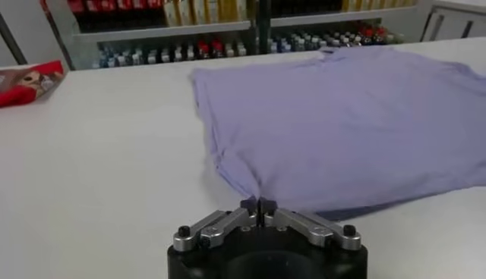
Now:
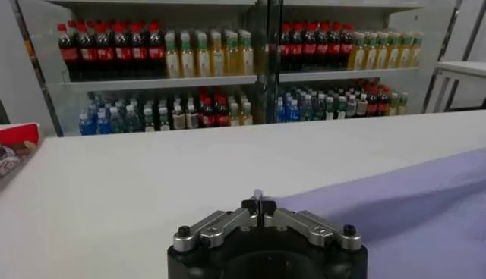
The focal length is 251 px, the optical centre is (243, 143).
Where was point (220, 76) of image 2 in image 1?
[215, 23]
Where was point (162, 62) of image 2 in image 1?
[161, 11]
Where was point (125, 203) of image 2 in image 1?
[124, 105]
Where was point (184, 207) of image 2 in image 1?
[161, 106]
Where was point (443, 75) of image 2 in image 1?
[437, 13]
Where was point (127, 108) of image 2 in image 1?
[133, 56]
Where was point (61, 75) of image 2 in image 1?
[72, 27]
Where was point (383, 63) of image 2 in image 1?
[379, 3]
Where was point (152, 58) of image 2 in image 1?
[150, 8]
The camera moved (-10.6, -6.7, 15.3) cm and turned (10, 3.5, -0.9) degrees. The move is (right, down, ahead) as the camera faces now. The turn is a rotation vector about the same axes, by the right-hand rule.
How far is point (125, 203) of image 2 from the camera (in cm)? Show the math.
Match in image 1: (124, 105)
Lens distortion: small
With the camera's turn undone = (124, 105) rotated by (-10, -3.5, 0.9) degrees = (106, 147)
Parallax in y = 147 - 203 = -56 px
Pixels from centre = 147 - 143 = 4 px
Depth = (focal length · move down - pixels from centre · move ahead) / parallax = (251 · (-6.7) - 4 · 15.3) / (-56) = (-1681.7 - 61.2) / (-56) = -1742.9 / (-56) = 31.1 cm
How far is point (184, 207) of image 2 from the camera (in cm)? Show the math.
Match in image 1: (161, 106)
Lens distortion: small
With the camera's turn undone = (161, 106) rotated by (-10, -3.5, 0.9) degrees = (145, 148)
Parallax in y = 148 - 207 = -59 px
Pixels from centre = 148 - 143 = 5 px
Depth = (focal length · move down - pixels from centre · move ahead) / parallax = (251 · (-6.7) - 5 · 15.3) / (-59) = (-1681.7 - 76.5) / (-59) = -1758.2 / (-59) = 29.8 cm
